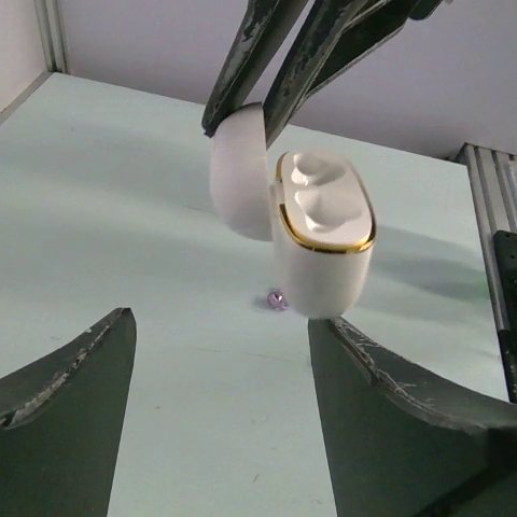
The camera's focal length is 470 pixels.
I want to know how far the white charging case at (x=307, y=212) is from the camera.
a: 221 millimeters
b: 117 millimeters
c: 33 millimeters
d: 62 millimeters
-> b
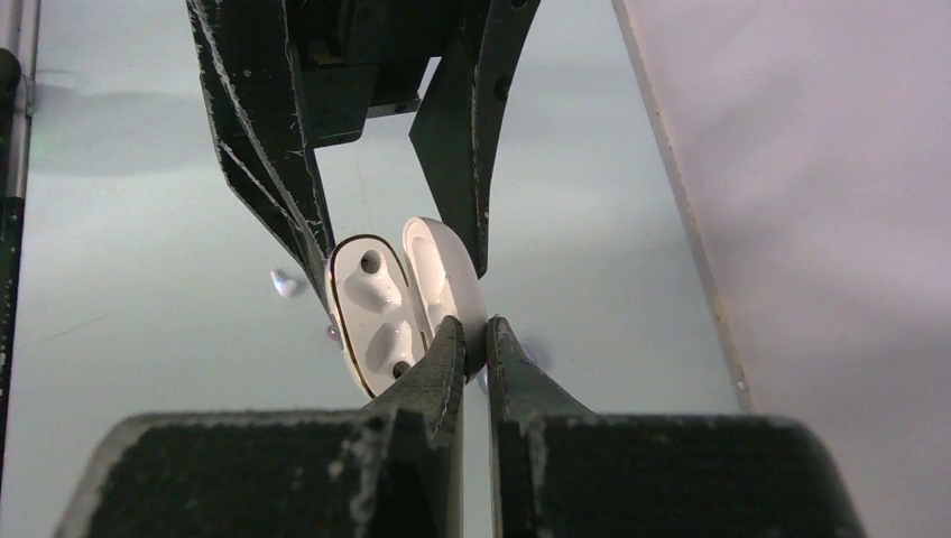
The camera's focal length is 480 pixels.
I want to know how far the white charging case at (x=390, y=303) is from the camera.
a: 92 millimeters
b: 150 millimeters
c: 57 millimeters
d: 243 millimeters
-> b
